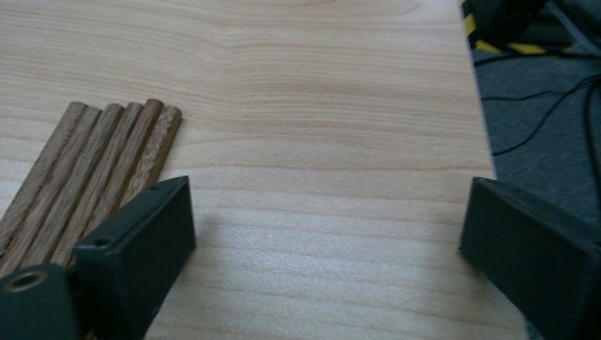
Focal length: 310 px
In this image, the depth of the point at <367, 196> is roughly 11 centimeters.
distance from the point at <372, 252> to the point at <284, 106> is roughly 7 centimeters
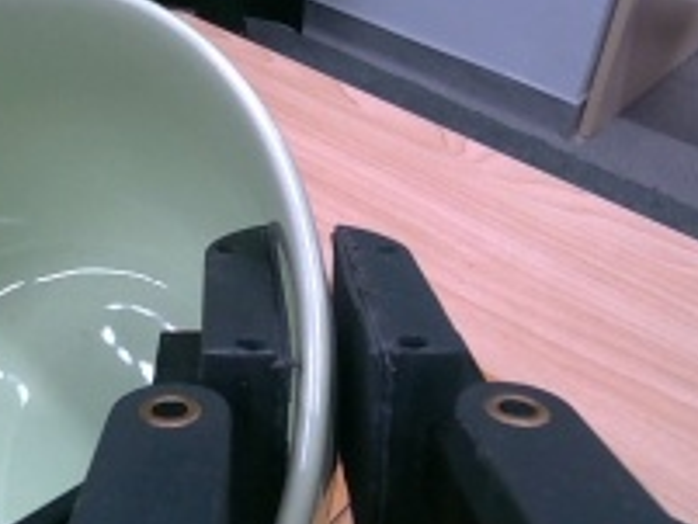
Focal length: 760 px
In this image, the depth of the point at <512, 71> is roughly 165 centimeters.
distance from the point at <46, 418> to the point at <519, 251> is roughly 30 centimeters
